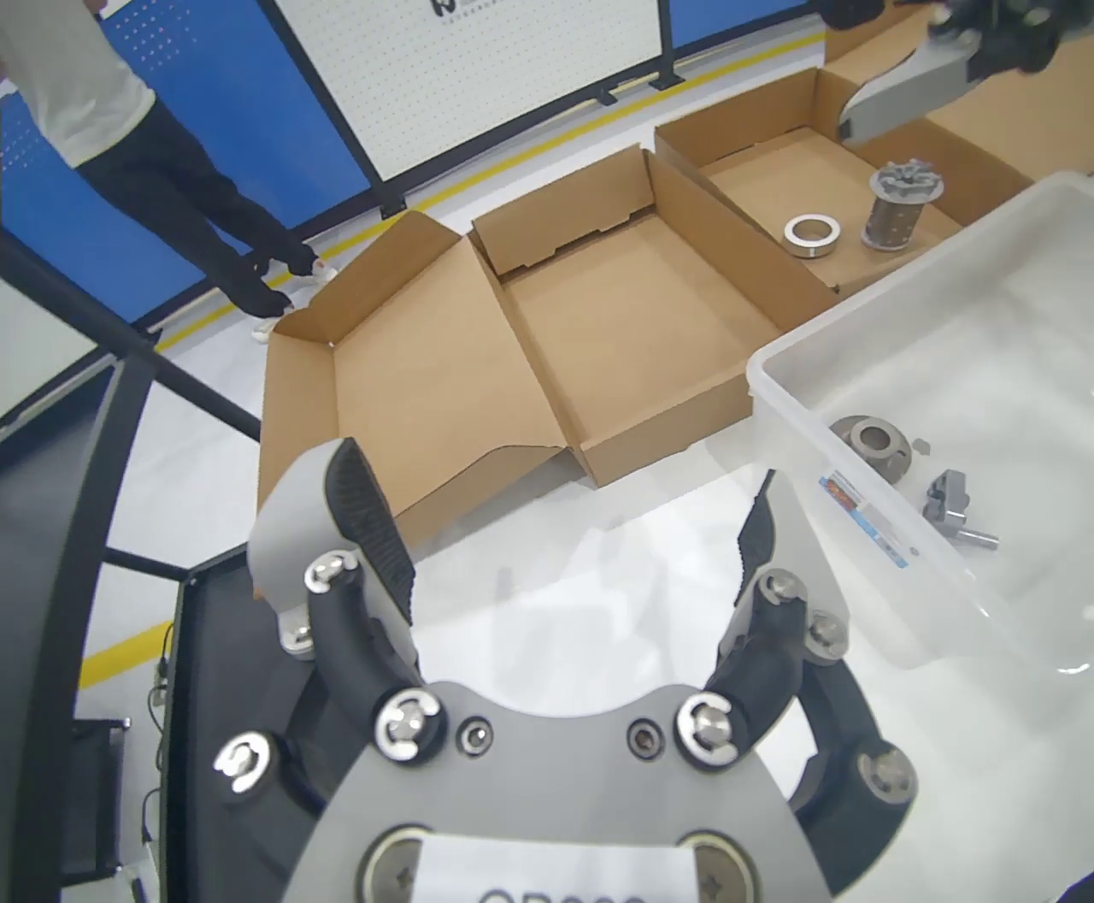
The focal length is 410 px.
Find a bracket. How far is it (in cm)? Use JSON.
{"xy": [952, 513], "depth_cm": 23.6}
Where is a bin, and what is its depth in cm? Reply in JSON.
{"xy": [855, 341], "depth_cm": 26.9}
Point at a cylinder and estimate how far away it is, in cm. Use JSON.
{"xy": [896, 204], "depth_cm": 32.1}
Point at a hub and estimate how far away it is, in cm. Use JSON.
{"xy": [873, 442], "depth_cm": 27.9}
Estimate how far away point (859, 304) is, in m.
0.24
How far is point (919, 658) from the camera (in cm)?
22.5
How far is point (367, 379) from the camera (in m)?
0.41
